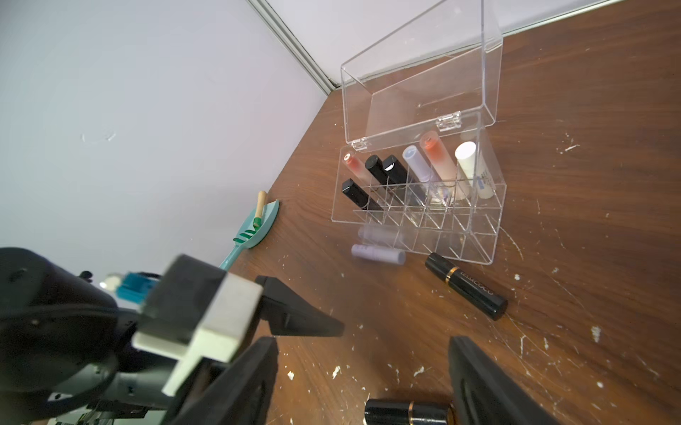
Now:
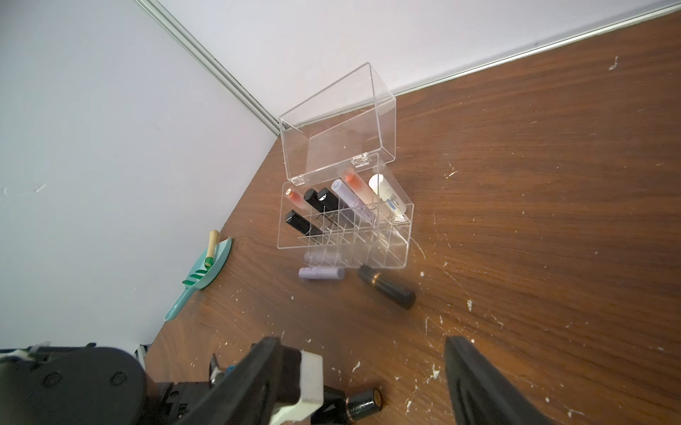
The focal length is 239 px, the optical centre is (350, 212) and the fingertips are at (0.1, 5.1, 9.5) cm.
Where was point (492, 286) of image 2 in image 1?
[640, 315]
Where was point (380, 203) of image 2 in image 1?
[463, 180]
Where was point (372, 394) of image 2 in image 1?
[444, 411]
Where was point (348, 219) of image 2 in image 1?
[416, 195]
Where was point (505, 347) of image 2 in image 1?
[663, 409]
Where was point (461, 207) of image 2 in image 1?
[584, 195]
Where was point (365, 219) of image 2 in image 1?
[437, 197]
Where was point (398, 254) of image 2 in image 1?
[483, 246]
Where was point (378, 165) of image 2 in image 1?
[472, 130]
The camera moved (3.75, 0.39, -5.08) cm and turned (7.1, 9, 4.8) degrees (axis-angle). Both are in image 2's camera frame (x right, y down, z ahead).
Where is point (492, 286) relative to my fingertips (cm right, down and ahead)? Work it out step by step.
Same point in image 1: (640, 315)
Lens distortion: small
Without the rotation = (640, 315) rotated by (-7.1, -9, -4.8) degrees = (580, 311)
Parallax in x = 580 - 492 = 88 px
Pixels from centre = 580 - 350 = 230 px
Depth = (focal length * move right - pixels from centre * move ahead) / parallax = (239 * 3.75 - 230 * (-5.08)) / 88 = (896.25 - (-1168.4)) / 88 = 2064.65 / 88 = 23.5 cm
Right of the camera ≈ 14.0 cm
Down from the camera ≈ 6.8 cm
From the fingertips = (right, down, depth) - fingertips = (14.0, 6.8, 23.5) - (0.1, 5.1, 9.5) = (13.9, 1.7, 14.0) cm
Between the fingers? no
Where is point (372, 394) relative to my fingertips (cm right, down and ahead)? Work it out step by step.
Same point in image 1: (444, 411)
Lens distortion: small
Without the rotation = (444, 411) rotated by (-7.1, -9, -4.8) degrees = (429, 445)
Parallax in x = 429 - 372 = 57 px
Pixels from centre = 429 - 350 = 79 px
Depth = (focal length * move right - pixels from centre * move ahead) / parallax = (239 * 3.75 - 79 * (-5.08)) / 57 = (896.25 - (-401.32)) / 57 = 1297.57 / 57 = 22.8 cm
Right of the camera ≈ 2.0 cm
Down from the camera ≈ 16.3 cm
From the fingertips = (right, down, depth) - fingertips = (2.0, 16.3, 22.8) - (0.1, 5.1, 9.5) = (1.9, 11.2, 13.3) cm
Between the fingers? no
